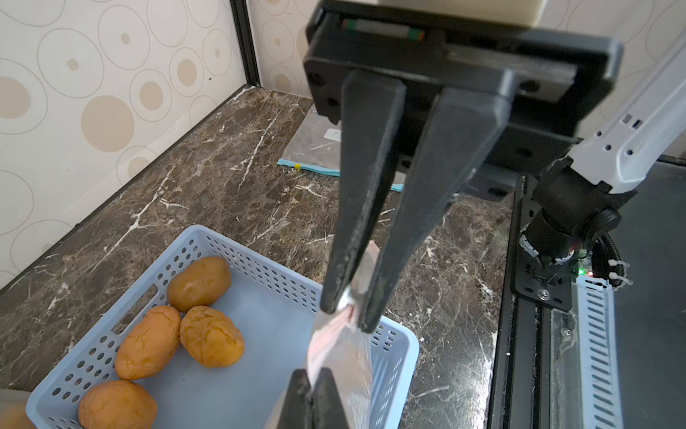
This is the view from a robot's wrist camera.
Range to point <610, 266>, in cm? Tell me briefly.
Point <610, 266> has a depth from the camera of 48.9 cm.

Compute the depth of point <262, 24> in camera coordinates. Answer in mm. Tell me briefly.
Point <262, 24> appears at a camera distance of 779 mm.

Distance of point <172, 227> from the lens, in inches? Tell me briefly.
Point <172, 227> has a depth from the camera of 20.2 in.

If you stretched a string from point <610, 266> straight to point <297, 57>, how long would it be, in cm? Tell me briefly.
Point <297, 57> lies at a distance from point <610, 266> of about 77.2 cm.

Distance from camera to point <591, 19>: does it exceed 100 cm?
no

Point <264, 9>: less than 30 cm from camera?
no

